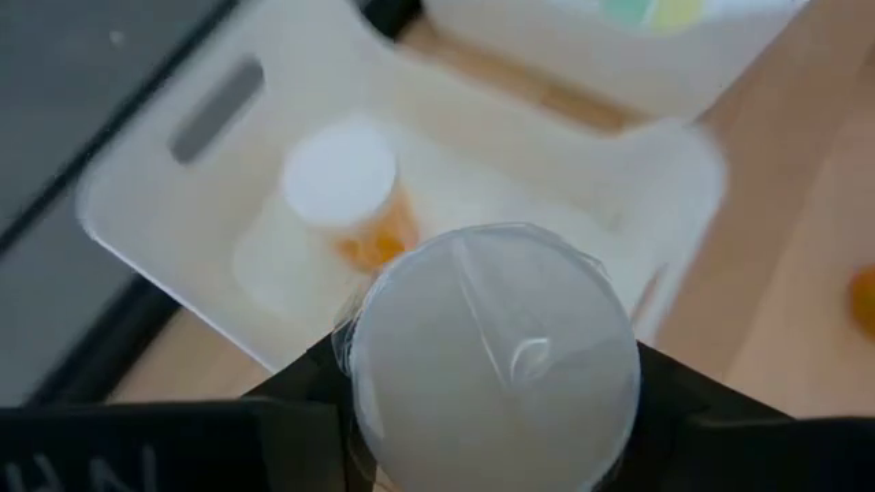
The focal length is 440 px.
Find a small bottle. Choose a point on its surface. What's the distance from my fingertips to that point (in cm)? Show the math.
Where the fingertips would meet: pixel (482, 327), depth ~ 11.0 cm
Small bottle: pixel (342, 185), depth ~ 16.6 cm
Ahead = object depth - fingertip depth = 16.6 - 11.0 = 5.6 cm
Right of the fingertips ~ -4.7 cm
Down from the fingertips ~ -4.3 cm
Distance = sqrt(ahead**2 + right**2 + down**2) = sqrt(5.6**2 + (-4.7)**2 + (-4.3)**2) = 8.5 cm
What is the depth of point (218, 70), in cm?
18.4
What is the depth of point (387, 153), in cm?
16.8
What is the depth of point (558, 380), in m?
0.068
